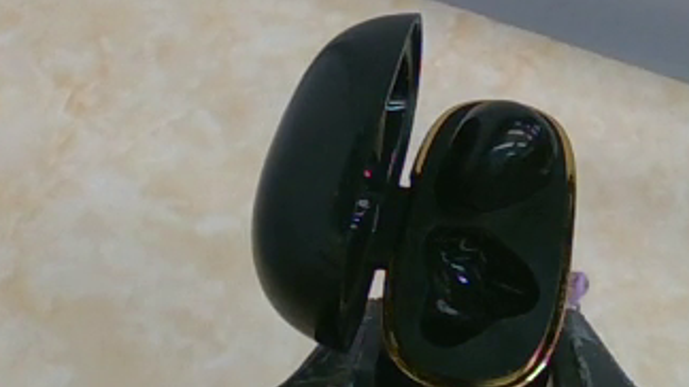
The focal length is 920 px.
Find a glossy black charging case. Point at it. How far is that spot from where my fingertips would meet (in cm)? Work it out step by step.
Where the fingertips would meet: pixel (463, 332), depth ≈ 14.9 cm
Glossy black charging case: pixel (464, 228), depth ≈ 11.8 cm
Ahead = object depth - fingertip depth = 11.8 - 14.9 = -3.1 cm
Right of the fingertips ≈ 0.0 cm
Down from the fingertips ≈ -1.7 cm
Straight-line distance = √(ahead² + right² + down²) = √((-3.1)² + 0.0² + (-1.7)²) = 3.5 cm
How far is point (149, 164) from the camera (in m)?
0.553
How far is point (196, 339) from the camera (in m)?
0.479
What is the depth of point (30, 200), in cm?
51.3
